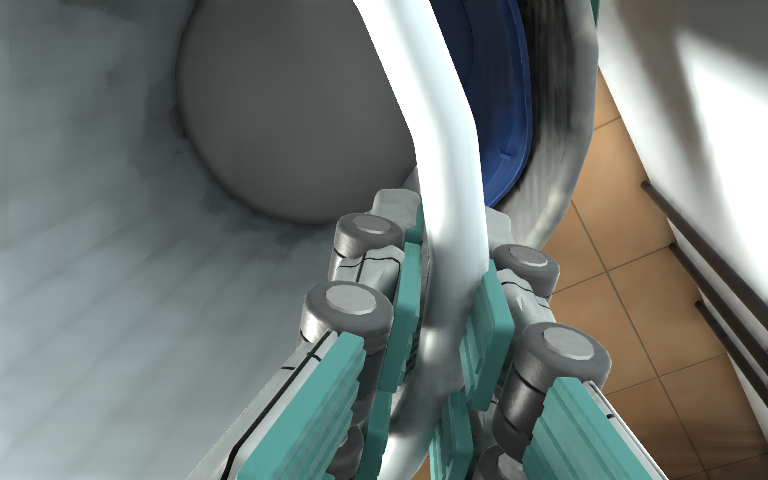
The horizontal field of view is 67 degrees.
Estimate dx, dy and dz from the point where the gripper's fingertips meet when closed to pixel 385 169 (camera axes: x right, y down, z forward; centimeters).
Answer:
(-0.9, -6.1, 21.2)

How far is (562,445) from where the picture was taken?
0.278 feet

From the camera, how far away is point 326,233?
0.37m

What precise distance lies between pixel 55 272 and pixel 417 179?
182 millimetres

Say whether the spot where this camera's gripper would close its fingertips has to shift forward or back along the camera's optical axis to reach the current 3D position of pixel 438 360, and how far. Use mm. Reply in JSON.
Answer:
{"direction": "back", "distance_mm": 25}

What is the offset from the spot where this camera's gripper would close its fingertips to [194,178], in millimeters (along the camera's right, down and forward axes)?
(-129, -56, 217)

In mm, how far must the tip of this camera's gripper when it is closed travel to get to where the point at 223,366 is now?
137

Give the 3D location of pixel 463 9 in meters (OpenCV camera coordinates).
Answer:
(0.079, -0.230, 0.579)

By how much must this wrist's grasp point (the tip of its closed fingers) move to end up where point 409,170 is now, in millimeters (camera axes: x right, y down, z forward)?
(5, -60, 210)

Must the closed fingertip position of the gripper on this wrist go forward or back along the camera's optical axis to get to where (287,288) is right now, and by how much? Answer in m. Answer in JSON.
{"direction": "forward", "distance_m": 0.160}

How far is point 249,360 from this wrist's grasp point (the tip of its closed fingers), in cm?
13.2

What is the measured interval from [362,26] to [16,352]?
235 millimetres

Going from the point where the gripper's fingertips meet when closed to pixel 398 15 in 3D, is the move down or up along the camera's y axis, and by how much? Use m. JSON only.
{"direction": "up", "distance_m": 0.055}

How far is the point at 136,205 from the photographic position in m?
0.31

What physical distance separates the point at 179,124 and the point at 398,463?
296mm

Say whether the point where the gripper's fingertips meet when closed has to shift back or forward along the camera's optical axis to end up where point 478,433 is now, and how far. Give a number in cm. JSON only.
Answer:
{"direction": "back", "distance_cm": 2.8}

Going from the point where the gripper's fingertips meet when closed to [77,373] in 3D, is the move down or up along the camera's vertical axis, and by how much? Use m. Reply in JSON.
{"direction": "down", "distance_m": 0.036}

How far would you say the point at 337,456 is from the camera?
0.331 ft

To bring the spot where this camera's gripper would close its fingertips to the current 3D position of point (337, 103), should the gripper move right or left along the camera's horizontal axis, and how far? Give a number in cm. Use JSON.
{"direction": "left", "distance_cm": 3.8}

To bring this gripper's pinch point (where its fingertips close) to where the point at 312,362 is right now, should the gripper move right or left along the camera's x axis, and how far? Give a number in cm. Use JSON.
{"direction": "left", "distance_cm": 2.0}
